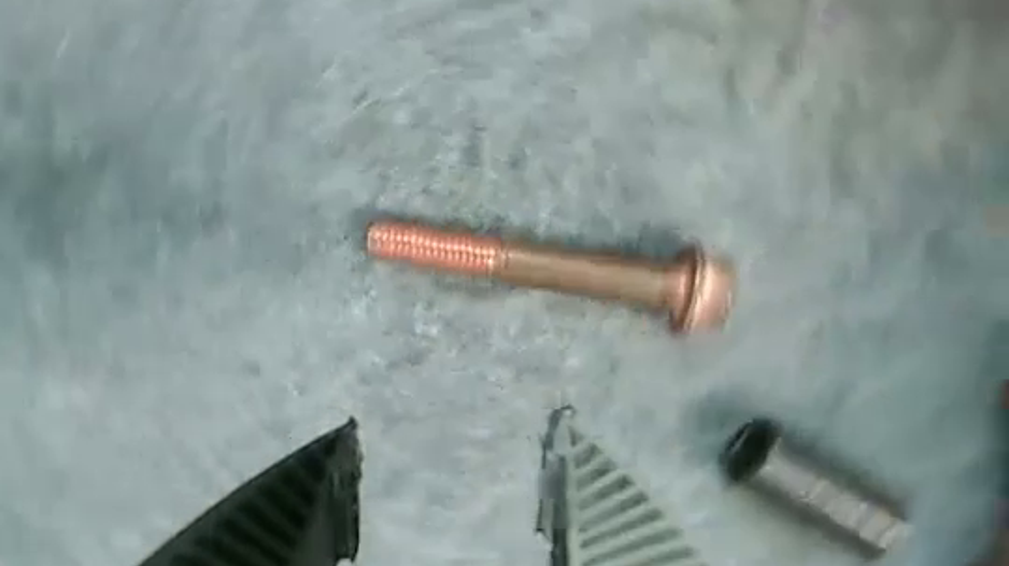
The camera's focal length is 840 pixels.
estimated width of the loose sleeve = 14 millimeters
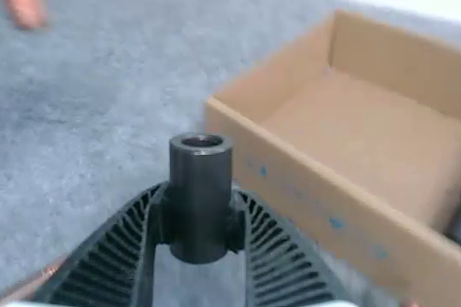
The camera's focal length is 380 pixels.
estimated width of the upright black sleeve = 17 millimeters
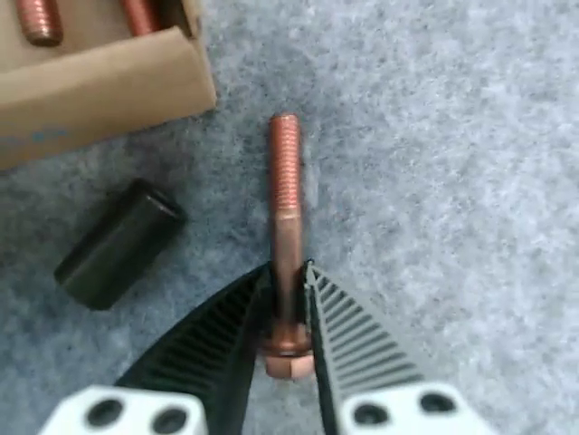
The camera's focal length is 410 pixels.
estimated width of the loose black sleeve = 18 millimeters
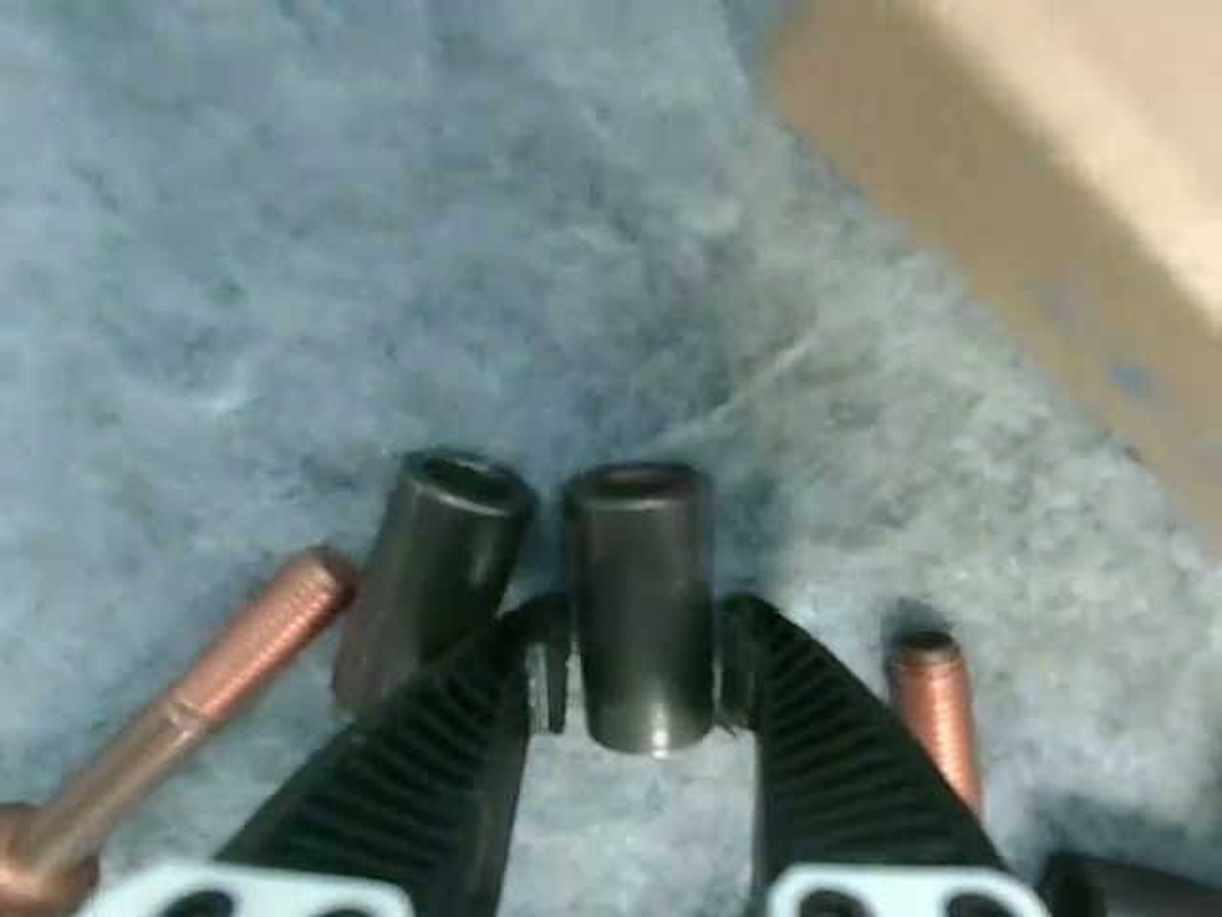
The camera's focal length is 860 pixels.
estimated width of the black sleeve = 18 millimeters
